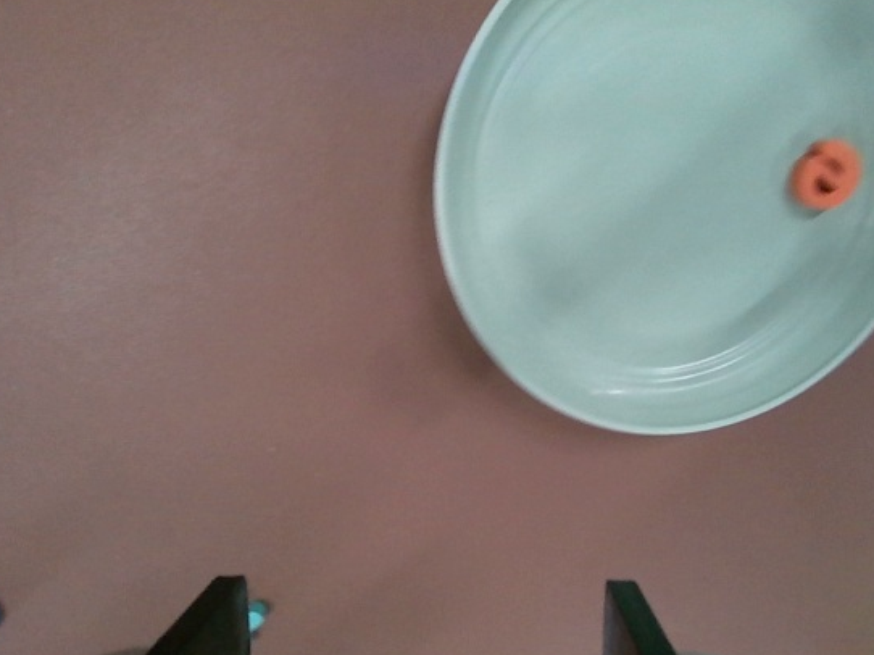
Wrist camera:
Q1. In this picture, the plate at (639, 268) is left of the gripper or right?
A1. right

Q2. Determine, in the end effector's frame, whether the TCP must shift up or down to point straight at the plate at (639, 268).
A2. up

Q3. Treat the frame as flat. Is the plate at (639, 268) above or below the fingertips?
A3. above

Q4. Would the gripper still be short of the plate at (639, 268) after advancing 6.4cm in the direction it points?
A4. yes

